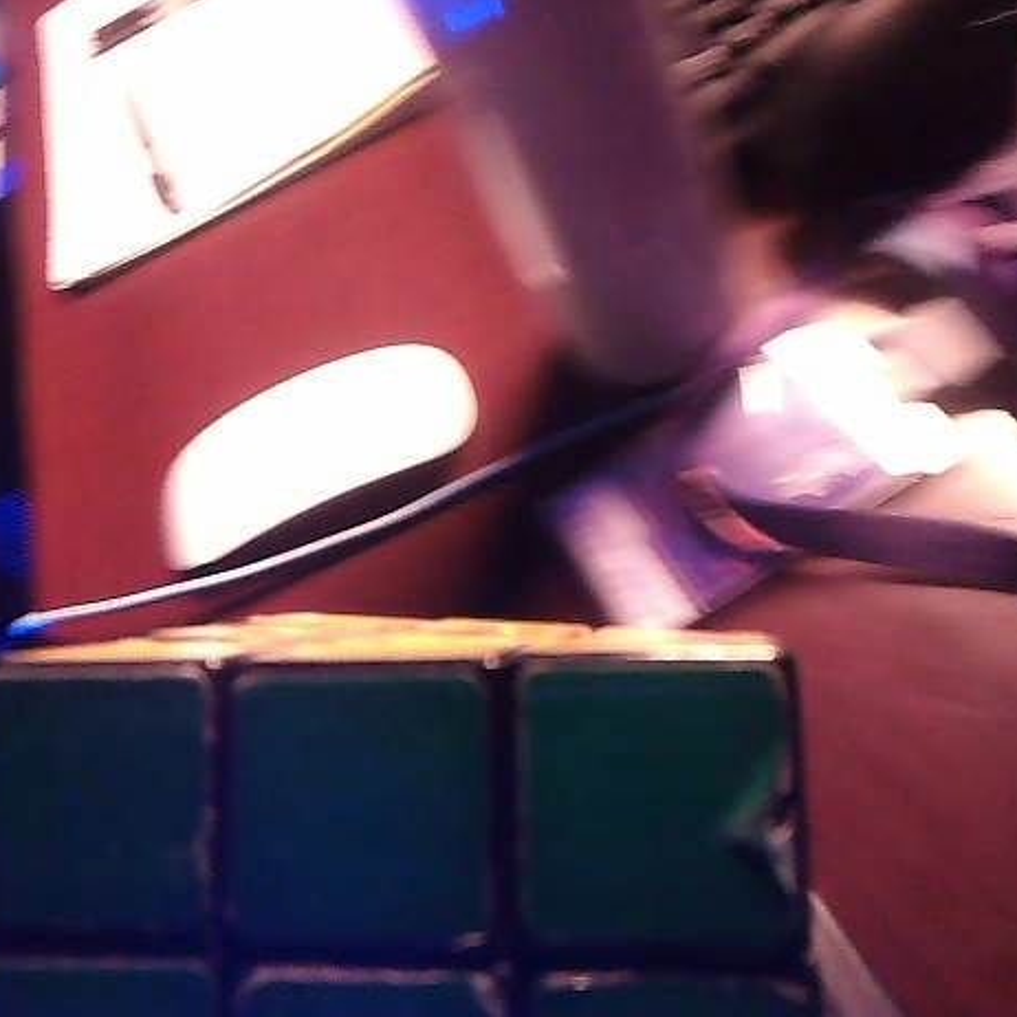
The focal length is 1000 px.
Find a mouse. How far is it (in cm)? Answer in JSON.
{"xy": [331, 445], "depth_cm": 34.3}
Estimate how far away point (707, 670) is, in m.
0.069
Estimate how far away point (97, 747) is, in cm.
7.5
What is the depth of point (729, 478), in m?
0.292
